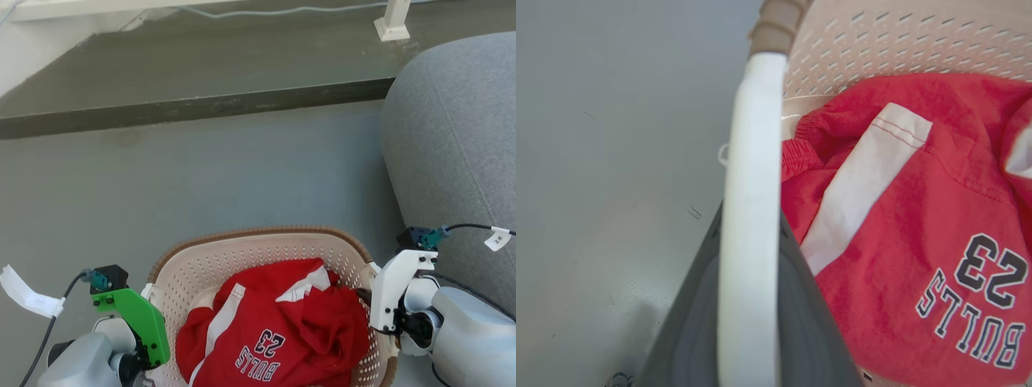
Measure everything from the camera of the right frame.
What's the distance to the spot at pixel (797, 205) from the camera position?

About 14.7 cm from the camera.

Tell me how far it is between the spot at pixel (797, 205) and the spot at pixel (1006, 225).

approx 10.5 cm

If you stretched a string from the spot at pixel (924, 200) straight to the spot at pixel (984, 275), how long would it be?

Looks like 4.6 cm.

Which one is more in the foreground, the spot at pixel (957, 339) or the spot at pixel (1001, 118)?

The nearer one is the spot at pixel (957, 339).

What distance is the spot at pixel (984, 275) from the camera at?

Close to 13.9 cm.

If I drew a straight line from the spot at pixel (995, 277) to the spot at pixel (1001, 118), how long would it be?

About 8.6 cm apart.

